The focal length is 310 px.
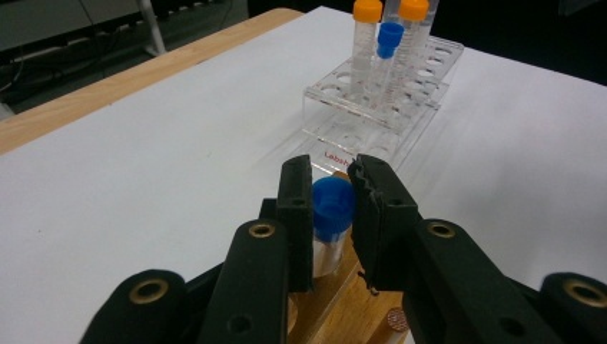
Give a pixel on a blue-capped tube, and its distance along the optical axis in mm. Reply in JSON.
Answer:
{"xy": [329, 215], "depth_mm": 86}

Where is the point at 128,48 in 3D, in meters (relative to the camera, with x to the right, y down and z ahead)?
(-1.001, -0.710, 1.761)

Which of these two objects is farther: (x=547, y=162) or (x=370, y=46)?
(x=547, y=162)

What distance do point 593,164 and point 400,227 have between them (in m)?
0.33

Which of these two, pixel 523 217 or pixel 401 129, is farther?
pixel 523 217

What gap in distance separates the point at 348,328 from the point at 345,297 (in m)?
0.02

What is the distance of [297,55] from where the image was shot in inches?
16.93

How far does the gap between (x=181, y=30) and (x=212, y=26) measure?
7.76 inches

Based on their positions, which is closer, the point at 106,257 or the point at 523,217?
the point at 106,257

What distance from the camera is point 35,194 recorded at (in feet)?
0.83

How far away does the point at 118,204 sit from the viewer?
0.25 m

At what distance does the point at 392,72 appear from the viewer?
0.26 meters

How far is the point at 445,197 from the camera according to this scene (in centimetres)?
25.8

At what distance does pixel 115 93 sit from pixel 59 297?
10.93 inches

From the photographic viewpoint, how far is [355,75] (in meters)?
0.26

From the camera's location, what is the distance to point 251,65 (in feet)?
1.34

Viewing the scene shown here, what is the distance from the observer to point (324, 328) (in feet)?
0.56

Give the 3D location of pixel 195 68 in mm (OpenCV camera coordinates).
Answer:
(-140, -135, 403)
